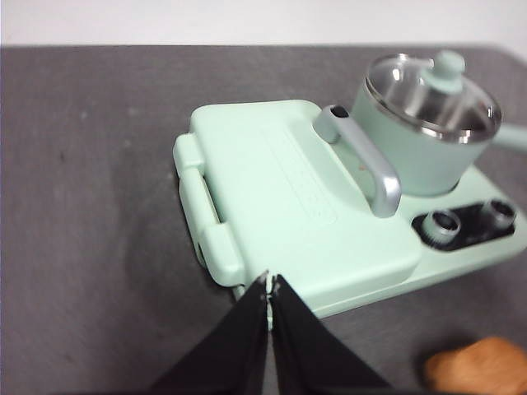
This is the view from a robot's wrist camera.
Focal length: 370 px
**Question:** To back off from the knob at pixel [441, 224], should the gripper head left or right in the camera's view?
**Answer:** left

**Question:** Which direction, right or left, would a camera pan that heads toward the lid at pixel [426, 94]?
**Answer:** right

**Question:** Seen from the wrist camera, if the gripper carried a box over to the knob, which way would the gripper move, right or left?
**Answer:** right

